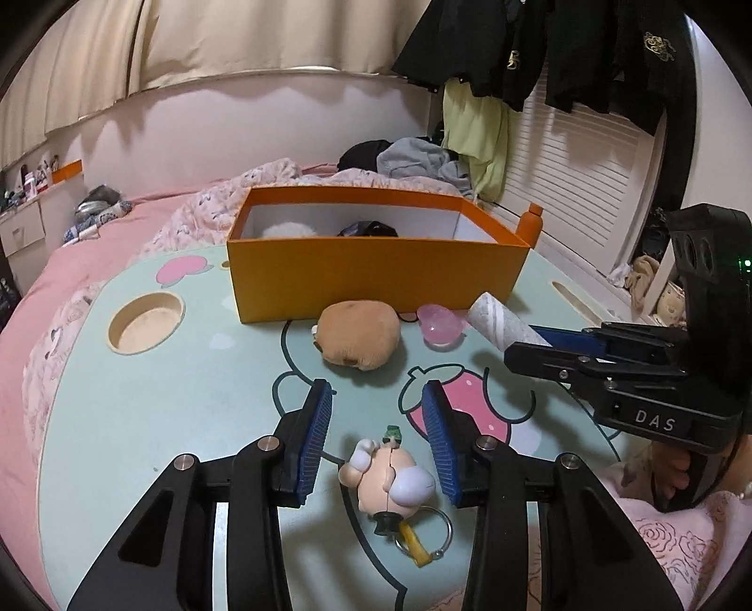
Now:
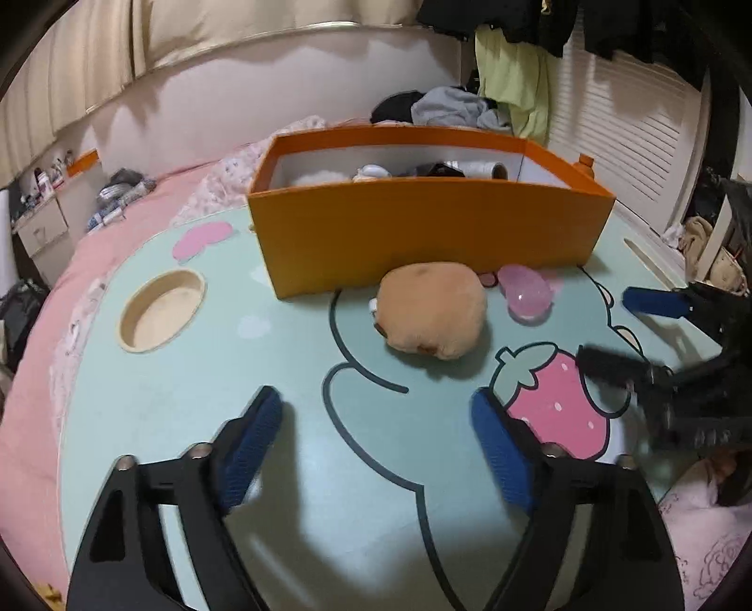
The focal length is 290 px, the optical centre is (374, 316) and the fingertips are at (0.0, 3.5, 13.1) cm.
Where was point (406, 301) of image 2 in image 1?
[338, 327]
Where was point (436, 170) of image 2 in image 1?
[374, 229]
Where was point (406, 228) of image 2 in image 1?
[346, 274]
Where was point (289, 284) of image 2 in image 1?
[252, 312]
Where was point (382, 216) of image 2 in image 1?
[328, 264]
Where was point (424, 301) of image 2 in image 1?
[350, 327]
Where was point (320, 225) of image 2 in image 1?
[282, 268]
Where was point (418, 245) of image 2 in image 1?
[354, 287]
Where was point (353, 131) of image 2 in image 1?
[316, 189]
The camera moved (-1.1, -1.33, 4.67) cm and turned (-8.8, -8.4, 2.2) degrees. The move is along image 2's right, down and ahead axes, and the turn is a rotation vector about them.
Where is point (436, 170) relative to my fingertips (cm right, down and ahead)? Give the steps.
In image 1: (374, 229)
Lens distortion: too large to triangulate
Depth ≈ 17.6 cm
Right of the camera ≈ 4.2 cm
Down from the camera ≈ -9.9 cm
Offset = (right, down, depth) - fingertips = (4.2, -9.9, 17.6) - (0.0, 3.5, 13.1) = (4.2, -13.4, 4.5) cm
If I closed now, would that point be between the fingertips? no
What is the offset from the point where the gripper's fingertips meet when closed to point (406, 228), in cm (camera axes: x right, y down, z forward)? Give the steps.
In image 1: (346, 274)
Lens distortion: too large to triangulate
Depth ≈ 14.2 cm
Right of the camera = (x - centre x) * depth / focal length = (406 - 374) * 14.2 / 290 = 1.6 cm
Down from the camera = (y - centre y) * depth / focal length = (228 - 316) * 14.2 / 290 = -4.3 cm
Offset = (right, down, depth) - fingertips = (1.6, -4.3, 14.2) - (0.0, 3.5, 13.1) = (1.6, -7.8, 1.1) cm
If I closed now, would that point be between the fingertips? no
